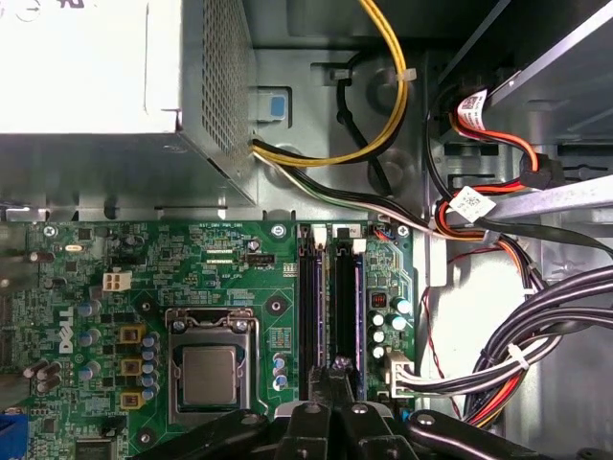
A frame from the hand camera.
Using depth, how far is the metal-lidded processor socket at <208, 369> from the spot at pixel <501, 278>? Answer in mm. Approx. 187 mm
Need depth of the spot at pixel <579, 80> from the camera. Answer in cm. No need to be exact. Approx. 14 cm
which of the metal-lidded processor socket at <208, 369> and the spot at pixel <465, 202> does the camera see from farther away The metal-lidded processor socket at <208, 369>
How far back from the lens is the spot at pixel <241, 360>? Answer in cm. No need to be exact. Approx. 21 cm
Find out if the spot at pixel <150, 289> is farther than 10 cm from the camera Yep
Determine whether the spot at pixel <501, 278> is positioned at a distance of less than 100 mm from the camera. Nope
